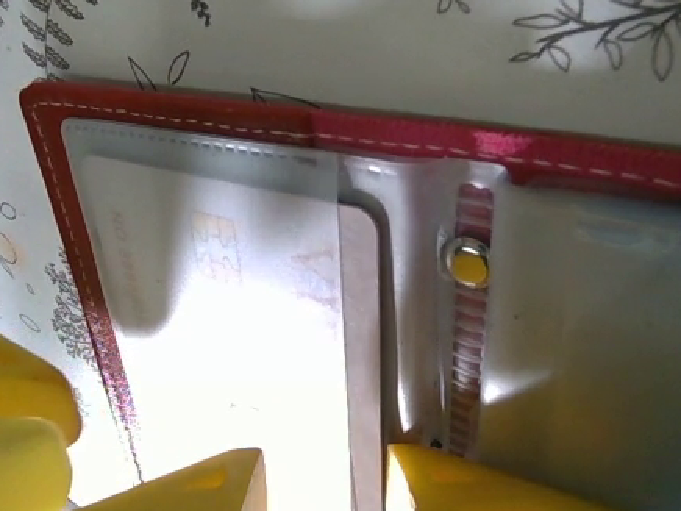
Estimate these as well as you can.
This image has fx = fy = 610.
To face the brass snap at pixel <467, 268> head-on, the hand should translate 0.016 m right and 0.039 m up.
